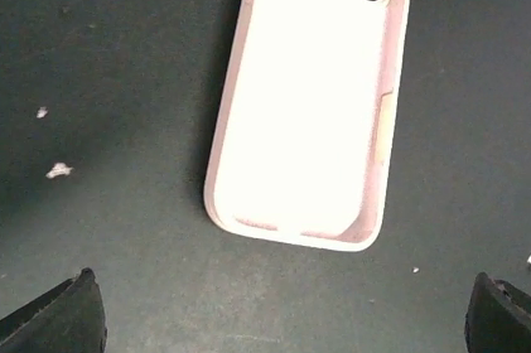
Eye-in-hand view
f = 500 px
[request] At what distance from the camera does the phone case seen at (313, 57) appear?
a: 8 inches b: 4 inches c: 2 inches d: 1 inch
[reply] a: 8 inches
